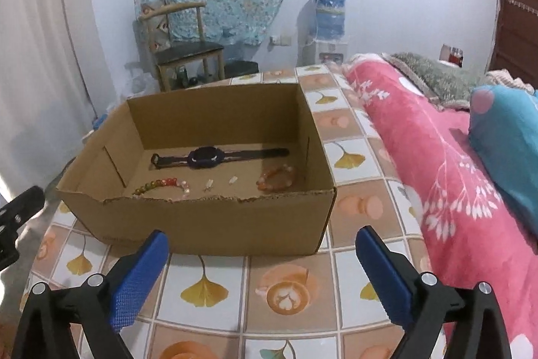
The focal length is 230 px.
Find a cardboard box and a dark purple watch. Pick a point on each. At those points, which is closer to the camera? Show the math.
Cardboard box: pixel (229, 220), depth ≈ 20.0 cm
Dark purple watch: pixel (210, 156), depth ≈ 36.7 cm
Compare the depths: 20.0 < 36.7
Answer: cardboard box
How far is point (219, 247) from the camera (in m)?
0.239
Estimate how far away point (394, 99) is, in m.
0.449
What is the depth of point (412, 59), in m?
0.526
